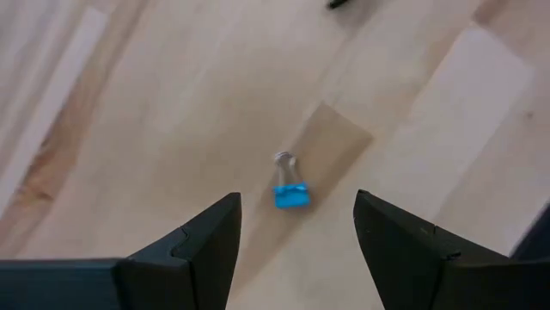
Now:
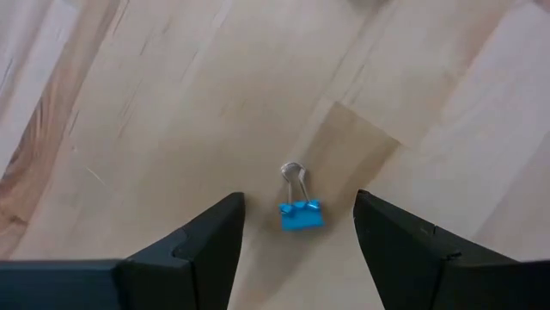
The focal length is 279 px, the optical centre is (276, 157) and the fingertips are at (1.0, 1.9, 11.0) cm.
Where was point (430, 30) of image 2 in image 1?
[399, 47]
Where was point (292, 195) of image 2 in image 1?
[283, 179]
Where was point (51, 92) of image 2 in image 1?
[81, 84]
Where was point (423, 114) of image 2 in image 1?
[392, 114]
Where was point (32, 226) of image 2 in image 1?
[57, 203]
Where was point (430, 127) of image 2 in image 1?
[397, 125]
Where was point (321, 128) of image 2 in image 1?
[309, 124]
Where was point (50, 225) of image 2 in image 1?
[73, 202]
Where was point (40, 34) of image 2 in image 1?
[75, 34]
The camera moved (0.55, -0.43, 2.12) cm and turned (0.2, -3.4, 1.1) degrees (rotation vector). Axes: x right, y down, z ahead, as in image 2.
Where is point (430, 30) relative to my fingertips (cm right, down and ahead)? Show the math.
In image 1: (399, 47)
Lens distortion: small
Corrected for the turn = (399, 47) rotated by (-0.2, 3.4, -1.1) degrees = (417, 42)
Disparity in x = 417 − 430 = -13 px
Pixels from centre = 417 − 276 = 141 px
Depth = (focal length × move right − pixels from centre × move ahead) ÷ disparity = (279 × 0.55 − 141 × 2.12) ÷ (-13) = (153.45 − 298.92) ÷ (-13) = -145.47 ÷ (-13) = 11.2 cm
Right of the camera = (x − centre x) × depth ÷ focal length = (430 − 276) × 11.2 ÷ 279 = 6.2 cm
Down from the camera = (y − centre y) × depth ÷ focal length = (30 − 157) × 11.2 ÷ 279 = -5.1 cm
Offset = (right, down, depth) − fingertips = (6.2, -5.1, 11.2) − (1.0, 1.9, 11.0) = (5.2, -7.0, 0.2) cm
Between the fingers? no
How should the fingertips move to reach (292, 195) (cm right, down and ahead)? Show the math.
In image 1: (283, 179)
Lens distortion: small
Corrected for the turn = (283, 179) rotated by (-0.2, 3.4, -1.1) degrees = (300, 180)
Disparity in y = 180 − 195 = -15 px
Pixels from centre = 180 − 157 = 23 px
Depth = (focal length × move down − pixels from centre × move ahead) ÷ disparity = (279 × (-0.43) − 23 × 2.12) ÷ (-15) = (-119.97 − 48.76) ÷ (-15) = -168.73 ÷ (-15) = 11.2 cm
Right of the camera = (x − centre x) × depth ÷ focal length = (292 − 276) × 11.2 ÷ 279 = 0.6 cm
Down from the camera = (y − centre y) × depth ÷ focal length = (195 − 157) × 11.2 ÷ 279 = 1.5 cm
Offset = (right, down, depth) − fingertips = (0.6, 1.5, 11.2) − (1.0, 1.9, 11.0) = (-0.4, -0.4, 0.2) cm
Between the fingers? yes
